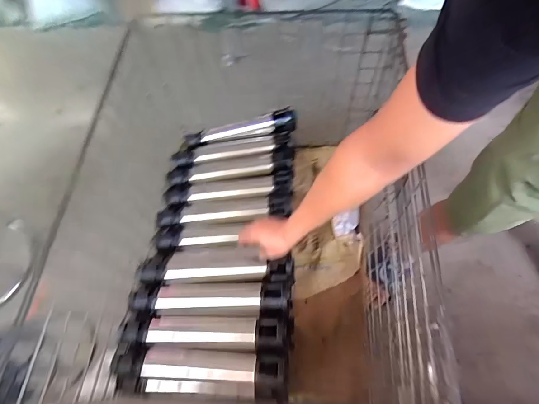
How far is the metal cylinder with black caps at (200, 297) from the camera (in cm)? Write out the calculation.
Edge pixels: (129, 300), (291, 296)
Real span ≈ 36.0 cm
Span in pixels = √((291 - 129)² + (300 - 296)²) = 162 px
Focal length ≈ 330 px
Distance = focal length × real span / span in pixels = 330 × 36.0 / 162 = 73.3 cm
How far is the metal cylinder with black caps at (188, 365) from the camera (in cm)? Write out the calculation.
Edge pixels: (113, 360), (286, 369)
Real span ≈ 35.7 cm
Span in pixels = √((286 - 113)² + (369 - 360)²) = 173 px
Distance = focal length × real span / span in pixels = 330 × 35.7 / 173 = 68.1 cm
